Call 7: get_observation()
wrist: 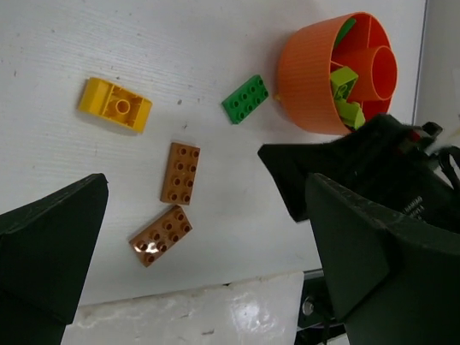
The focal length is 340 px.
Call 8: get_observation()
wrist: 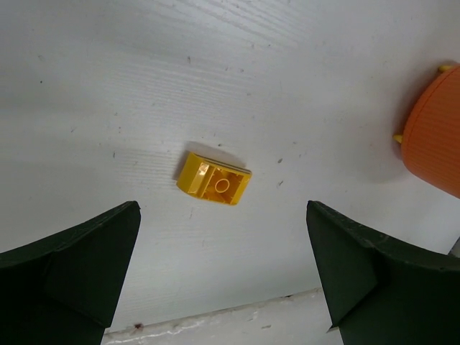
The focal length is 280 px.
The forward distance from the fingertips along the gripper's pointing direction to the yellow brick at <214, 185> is 2.3 inches.
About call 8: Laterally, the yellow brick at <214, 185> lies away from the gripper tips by 0.3 inches left.
